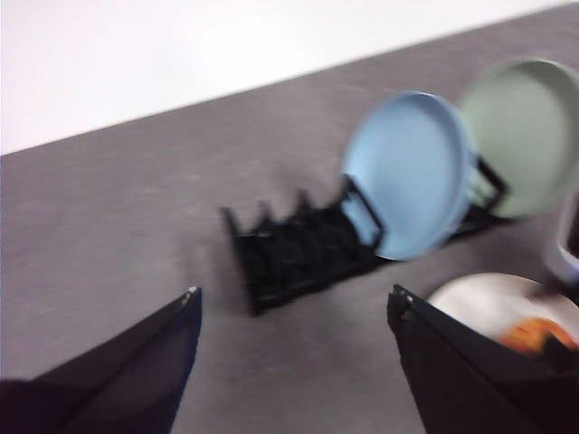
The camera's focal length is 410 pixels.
Not the pixel distance, the real one: how far is the pale green plate at (520, 131) from the light blue plate at (407, 176)?
(A) 31 cm
(B) 16 cm
(C) 22 cm
Answer: B
Are the camera and the light blue plate at (407, 176) separated by more than 120 cm?
(A) Yes
(B) No
Answer: B
Work out how far the pale green plate at (520, 131) is from the camera's viewpoint.
(A) 53 cm
(B) 36 cm
Answer: A
Work out which of pixel (490, 166) and pixel (479, 384) is closer to the camera.
(A) pixel (479, 384)
(B) pixel (490, 166)
Answer: A
Say which is nearer to the lens: pixel (393, 405) or pixel (391, 203).
(A) pixel (393, 405)
(B) pixel (391, 203)
Answer: A
How far off is pixel (133, 180) from whoever took this picture?
(A) 67 cm
(B) 100 cm
Answer: A
which one is more distant pixel (543, 98) or pixel (111, 349)
(A) pixel (543, 98)
(B) pixel (111, 349)
Answer: A
I need the actual distance from pixel (393, 405) to pixel (111, 349), not the on-screen one.
(A) 22 cm
(B) 40 cm
Answer: B
